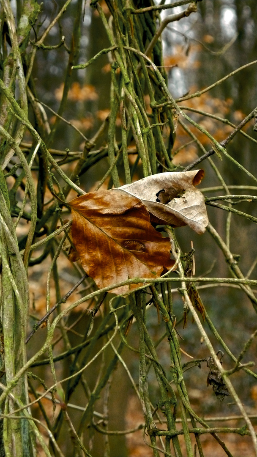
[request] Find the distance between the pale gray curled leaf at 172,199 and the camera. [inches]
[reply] Roughly 14.2in
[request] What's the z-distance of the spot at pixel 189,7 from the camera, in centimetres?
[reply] Roughly 40.4cm
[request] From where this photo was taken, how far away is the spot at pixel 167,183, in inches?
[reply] Roughly 14.1in
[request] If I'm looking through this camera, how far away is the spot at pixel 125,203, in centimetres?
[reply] Roughly 35.7cm
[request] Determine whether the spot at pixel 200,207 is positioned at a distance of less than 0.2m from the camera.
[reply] No
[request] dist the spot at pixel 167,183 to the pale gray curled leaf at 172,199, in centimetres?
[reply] Roughly 1.0cm
